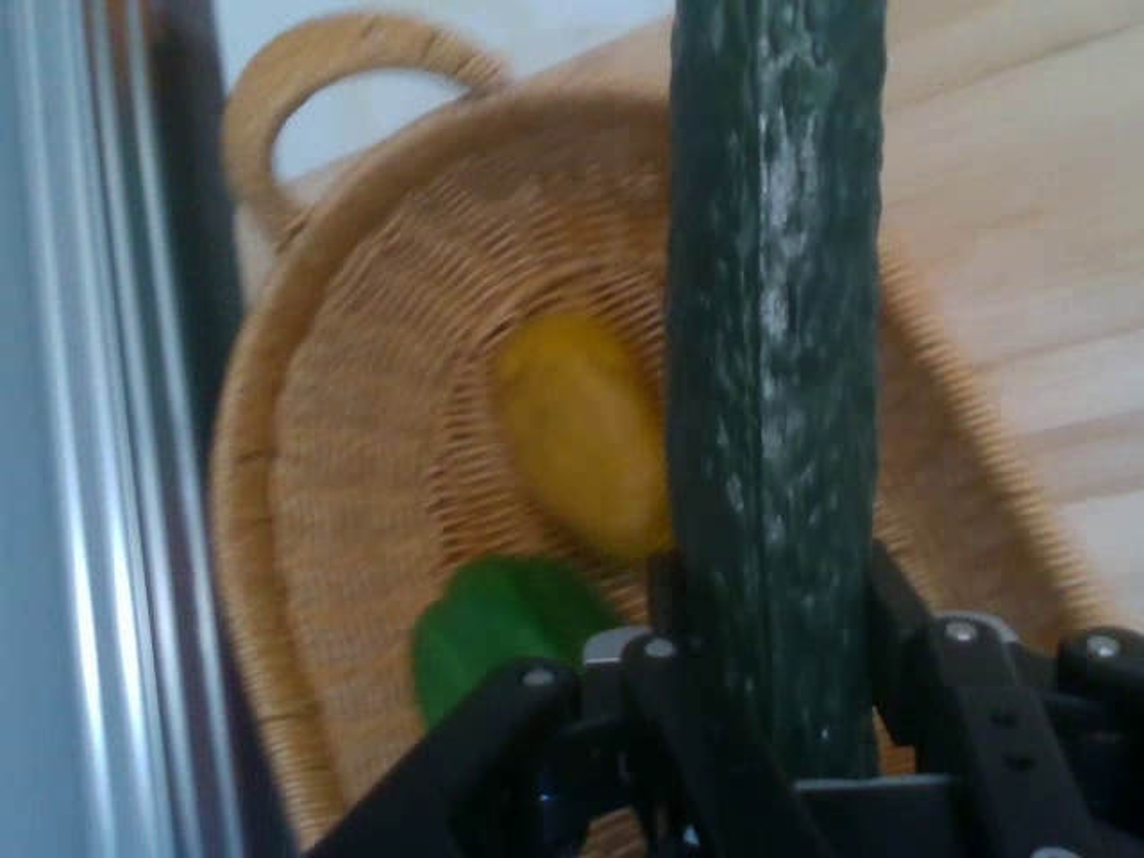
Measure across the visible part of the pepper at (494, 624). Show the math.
Real span ≈ 6.5 cm
Endpoints: (413, 662), (587, 583)
Span in the image = sqrt((587 - 413)^2 + (662 - 583)^2) = 191 px
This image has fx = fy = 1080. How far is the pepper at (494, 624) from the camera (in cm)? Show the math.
Distance from the camera = focal length * real span / span in the image = 1080 * 6.5 / 191 = 36.8 cm
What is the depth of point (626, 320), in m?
0.39
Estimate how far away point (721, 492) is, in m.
0.16
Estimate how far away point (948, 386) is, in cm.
28.3
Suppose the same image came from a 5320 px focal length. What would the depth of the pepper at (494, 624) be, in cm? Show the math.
Distance from the camera = focal length * real span / span in the image = 5320 * 6.5 / 191 = 181.0 cm
